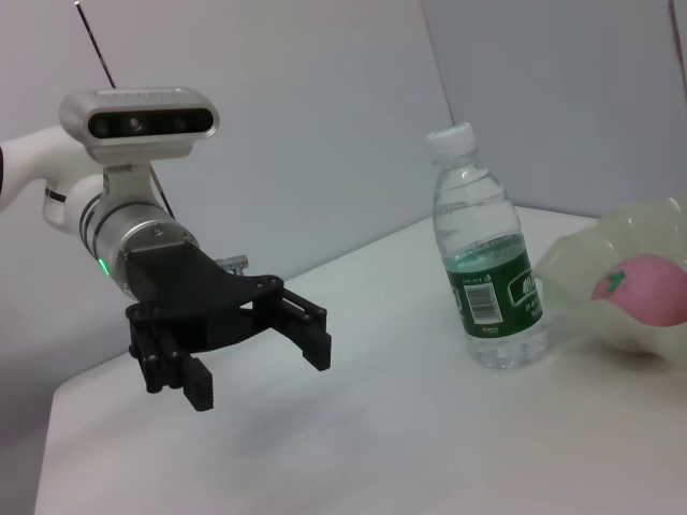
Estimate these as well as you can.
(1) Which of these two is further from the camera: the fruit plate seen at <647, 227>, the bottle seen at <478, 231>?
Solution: the fruit plate
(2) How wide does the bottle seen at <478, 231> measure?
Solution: approximately 2.2 inches
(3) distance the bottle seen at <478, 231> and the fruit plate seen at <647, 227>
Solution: approximately 6.8 inches
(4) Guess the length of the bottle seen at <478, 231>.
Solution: approximately 7.0 inches
